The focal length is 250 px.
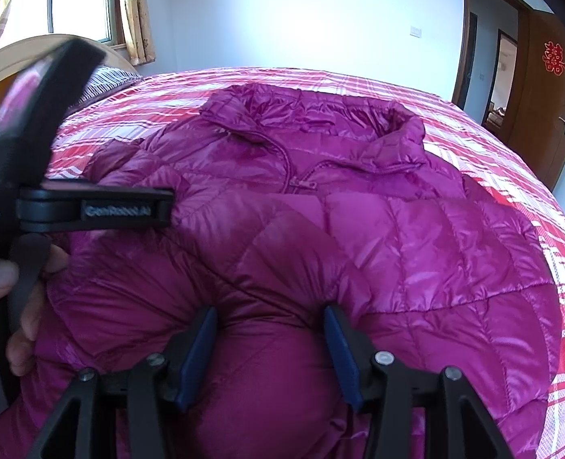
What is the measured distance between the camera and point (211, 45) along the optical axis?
1.630 metres

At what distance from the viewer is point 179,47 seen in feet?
5.393

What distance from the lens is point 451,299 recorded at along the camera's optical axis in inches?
4.38

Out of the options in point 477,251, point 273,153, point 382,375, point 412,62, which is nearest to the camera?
point 382,375

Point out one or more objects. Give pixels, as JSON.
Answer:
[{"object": "brown wooden door", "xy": [551, 108]}]

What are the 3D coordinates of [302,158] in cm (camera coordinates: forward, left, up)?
(20.9, -1.8, 6.2)

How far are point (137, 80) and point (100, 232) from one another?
1.349 m

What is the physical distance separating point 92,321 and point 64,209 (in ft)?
0.178

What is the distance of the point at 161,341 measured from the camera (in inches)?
3.64

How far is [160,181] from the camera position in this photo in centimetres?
16.0

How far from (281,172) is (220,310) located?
0.126 m

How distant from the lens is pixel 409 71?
1.503 m

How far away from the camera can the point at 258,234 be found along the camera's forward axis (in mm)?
123

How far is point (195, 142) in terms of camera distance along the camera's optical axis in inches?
8.48

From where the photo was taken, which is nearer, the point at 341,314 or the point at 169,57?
the point at 341,314

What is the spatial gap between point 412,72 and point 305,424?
2225 mm

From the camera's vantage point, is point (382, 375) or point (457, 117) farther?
point (457, 117)

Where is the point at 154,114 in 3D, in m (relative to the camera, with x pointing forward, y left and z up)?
(0.395, 0.239, 0.226)
